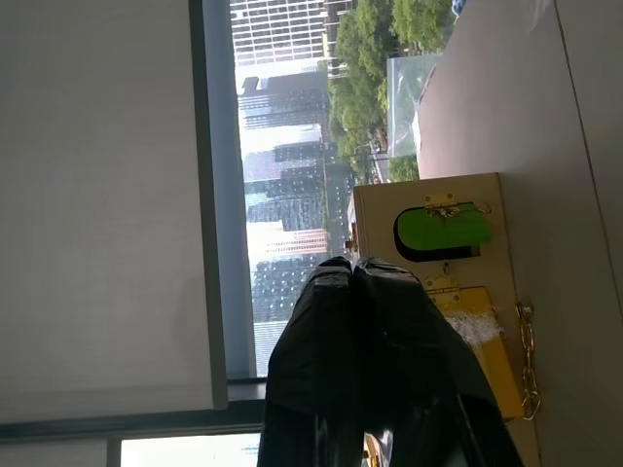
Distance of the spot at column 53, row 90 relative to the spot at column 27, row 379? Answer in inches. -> About 24.2 in apart.
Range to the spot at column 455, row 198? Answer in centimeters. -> That's 34.7 cm.
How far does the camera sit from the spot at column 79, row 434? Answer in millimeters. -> The depth is 789 mm.
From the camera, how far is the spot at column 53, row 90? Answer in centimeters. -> Depth: 81.0 cm.
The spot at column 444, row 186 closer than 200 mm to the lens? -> Nope.
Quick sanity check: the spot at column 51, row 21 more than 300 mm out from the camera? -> Yep.
